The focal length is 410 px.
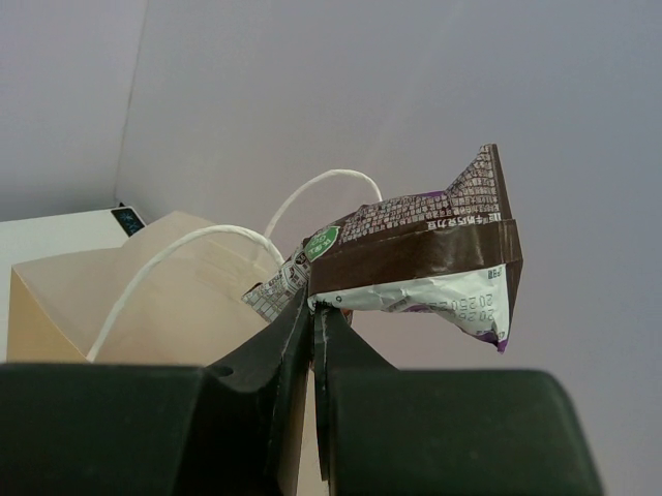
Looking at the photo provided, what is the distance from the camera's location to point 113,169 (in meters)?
0.66

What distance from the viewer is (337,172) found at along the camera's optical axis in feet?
1.35

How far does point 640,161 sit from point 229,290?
312 millimetres

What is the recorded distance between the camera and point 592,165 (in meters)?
0.28

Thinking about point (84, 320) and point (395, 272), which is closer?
point (395, 272)

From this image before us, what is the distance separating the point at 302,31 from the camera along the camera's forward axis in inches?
15.83

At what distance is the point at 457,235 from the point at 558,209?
0.774ft

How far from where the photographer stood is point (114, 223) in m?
0.63

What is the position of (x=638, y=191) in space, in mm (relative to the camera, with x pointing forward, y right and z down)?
(268, 206, -42)

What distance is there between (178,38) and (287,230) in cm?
28.5

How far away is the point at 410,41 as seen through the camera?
13.52 inches

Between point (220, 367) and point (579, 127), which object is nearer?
point (220, 367)

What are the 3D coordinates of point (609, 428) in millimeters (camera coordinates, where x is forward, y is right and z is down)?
(302, 210, 132)

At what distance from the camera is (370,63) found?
367 mm

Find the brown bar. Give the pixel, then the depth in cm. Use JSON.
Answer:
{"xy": [424, 252], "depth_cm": 10.8}

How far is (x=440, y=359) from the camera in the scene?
379mm

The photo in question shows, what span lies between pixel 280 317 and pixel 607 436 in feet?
1.05

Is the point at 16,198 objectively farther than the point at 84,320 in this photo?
Yes
